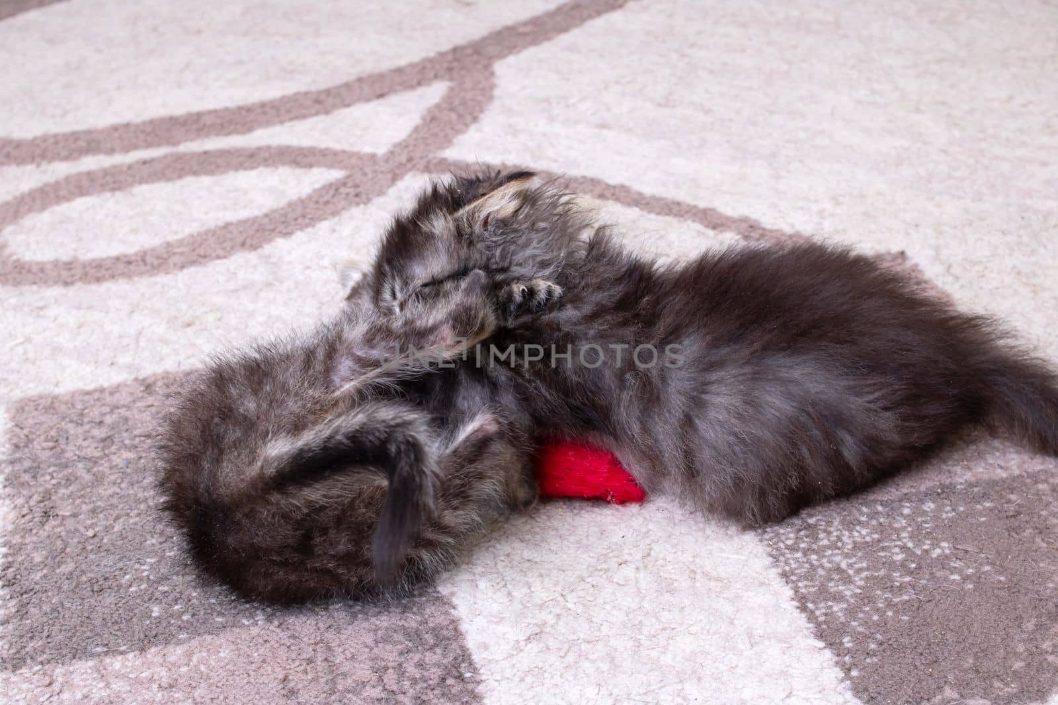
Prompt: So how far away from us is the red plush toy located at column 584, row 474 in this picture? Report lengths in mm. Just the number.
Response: 657

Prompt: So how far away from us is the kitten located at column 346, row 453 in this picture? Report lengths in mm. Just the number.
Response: 603

